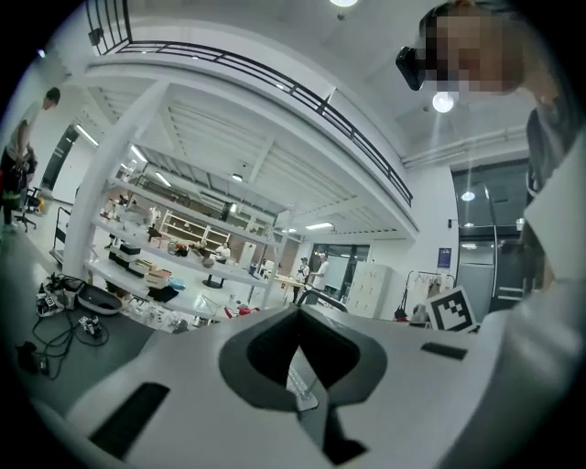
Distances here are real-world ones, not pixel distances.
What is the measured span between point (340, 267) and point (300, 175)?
3.894 meters

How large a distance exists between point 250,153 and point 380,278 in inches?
154.98

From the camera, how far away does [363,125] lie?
2.580 meters

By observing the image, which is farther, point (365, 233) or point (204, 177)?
point (365, 233)

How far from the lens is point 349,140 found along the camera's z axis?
162.3 centimetres

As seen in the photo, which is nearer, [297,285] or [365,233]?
[297,285]

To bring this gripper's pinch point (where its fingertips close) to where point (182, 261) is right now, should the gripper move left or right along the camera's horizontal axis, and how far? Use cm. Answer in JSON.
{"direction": "left", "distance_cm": 96.5}

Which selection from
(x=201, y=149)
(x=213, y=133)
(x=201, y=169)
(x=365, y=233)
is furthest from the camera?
(x=365, y=233)

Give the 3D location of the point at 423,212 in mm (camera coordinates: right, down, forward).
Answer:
(3361, -634, 2858)

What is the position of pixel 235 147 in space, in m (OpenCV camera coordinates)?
(-1.092, -1.601, 2.142)

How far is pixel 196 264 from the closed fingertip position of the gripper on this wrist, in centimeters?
126.6

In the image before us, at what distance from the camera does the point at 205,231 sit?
483.9 centimetres

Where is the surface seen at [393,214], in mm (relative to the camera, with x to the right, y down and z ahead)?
(1827, -400, 2275)

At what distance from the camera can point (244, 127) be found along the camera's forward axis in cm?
166.9

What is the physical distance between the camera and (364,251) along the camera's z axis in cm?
447.4

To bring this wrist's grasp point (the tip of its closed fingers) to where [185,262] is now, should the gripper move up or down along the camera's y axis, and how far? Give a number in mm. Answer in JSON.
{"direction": "down", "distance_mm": 170}

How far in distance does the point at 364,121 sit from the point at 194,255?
4.287 meters

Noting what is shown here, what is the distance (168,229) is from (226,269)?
17.067 ft

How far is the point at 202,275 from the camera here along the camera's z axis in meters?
3.603

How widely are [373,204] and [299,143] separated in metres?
1.608

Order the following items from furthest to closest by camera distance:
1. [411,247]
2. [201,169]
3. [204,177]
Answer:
[411,247] → [204,177] → [201,169]

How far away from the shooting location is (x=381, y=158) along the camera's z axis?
2.500 meters

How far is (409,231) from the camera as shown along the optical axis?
265.2 centimetres

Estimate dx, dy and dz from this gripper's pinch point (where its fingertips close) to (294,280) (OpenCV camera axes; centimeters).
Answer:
(-5.7, 126.3, 383.4)

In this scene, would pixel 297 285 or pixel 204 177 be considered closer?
pixel 204 177

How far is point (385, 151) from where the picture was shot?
2.962 metres

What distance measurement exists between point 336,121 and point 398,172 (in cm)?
259.6
